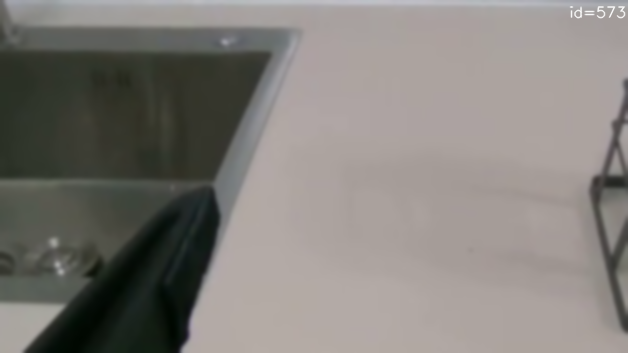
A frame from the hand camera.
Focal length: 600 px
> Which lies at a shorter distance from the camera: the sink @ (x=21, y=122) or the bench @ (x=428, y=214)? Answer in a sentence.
Depth-wise, of the sink @ (x=21, y=122) and the bench @ (x=428, y=214), the nearer is the bench.
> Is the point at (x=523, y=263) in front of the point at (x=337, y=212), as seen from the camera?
Yes.
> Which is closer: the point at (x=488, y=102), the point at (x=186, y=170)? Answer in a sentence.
Of the point at (x=488, y=102) and the point at (x=186, y=170), the camera is closer to the point at (x=488, y=102).
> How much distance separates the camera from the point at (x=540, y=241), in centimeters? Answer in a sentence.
The point at (x=540, y=241) is at a depth of 37.9 cm.
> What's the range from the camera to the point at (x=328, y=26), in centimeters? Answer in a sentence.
The point at (x=328, y=26) is at a depth of 67.7 cm.
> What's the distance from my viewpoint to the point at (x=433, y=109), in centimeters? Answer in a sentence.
Along the camera's viewing axis, the point at (x=433, y=109) is 52.3 cm out.
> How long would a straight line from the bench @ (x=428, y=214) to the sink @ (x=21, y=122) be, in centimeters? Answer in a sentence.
The bench @ (x=428, y=214) and the sink @ (x=21, y=122) sit about 52.3 cm from each other.
